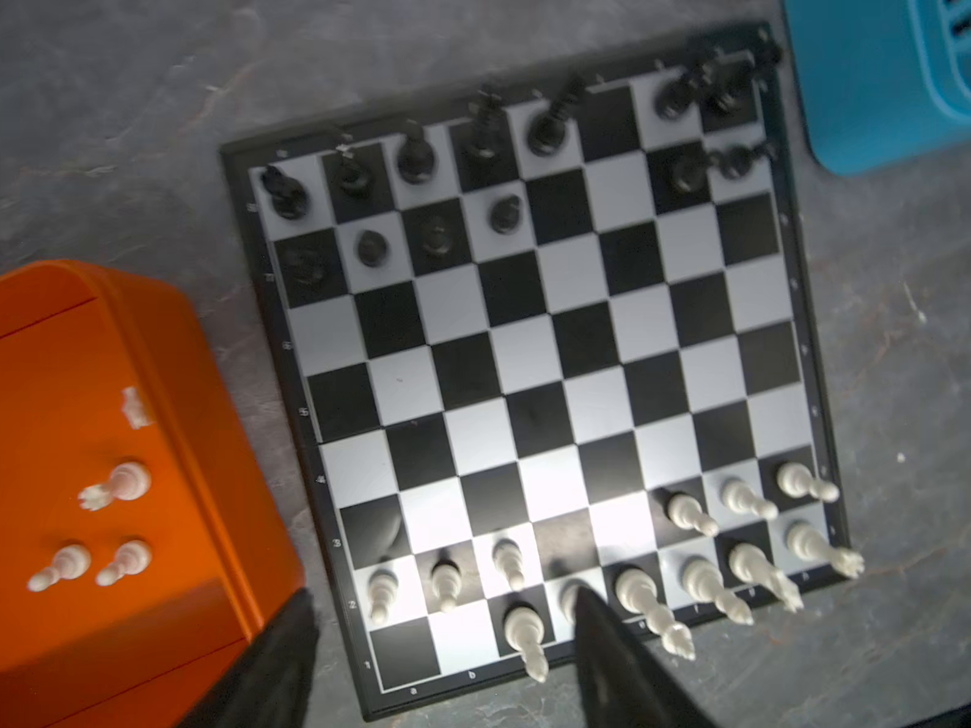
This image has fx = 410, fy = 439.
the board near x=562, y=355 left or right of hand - Right.
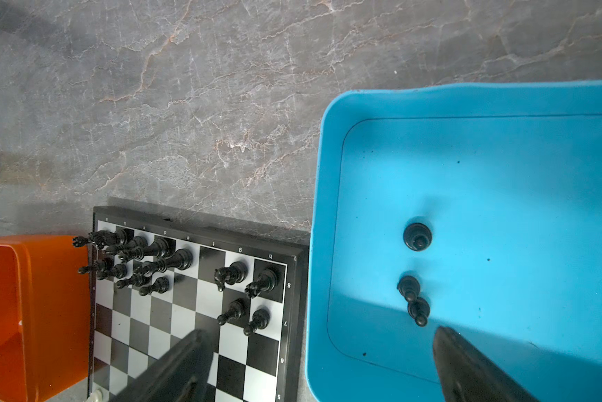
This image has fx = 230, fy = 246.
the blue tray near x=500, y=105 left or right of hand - Right.
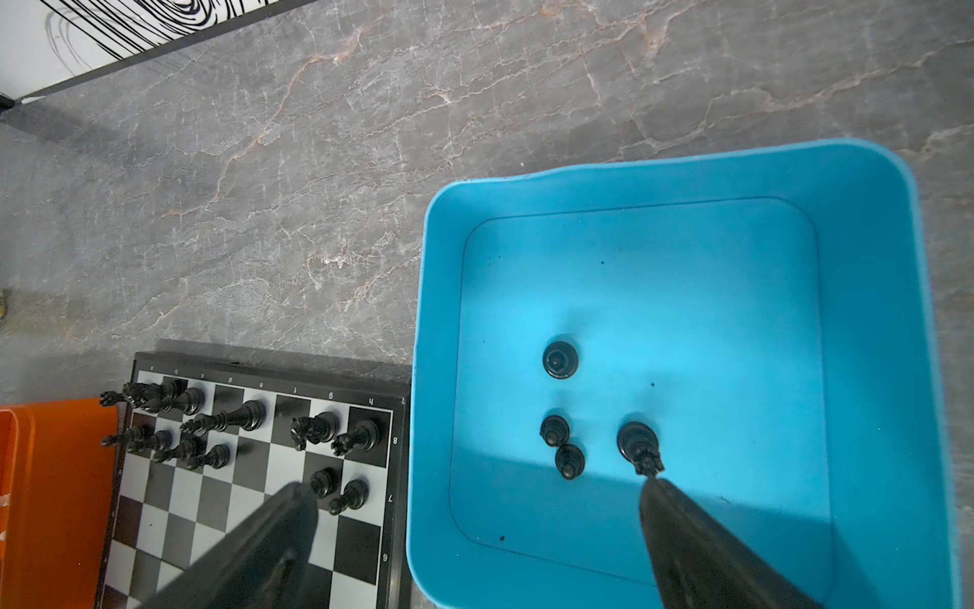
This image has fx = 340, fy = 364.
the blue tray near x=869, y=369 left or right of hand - Right.
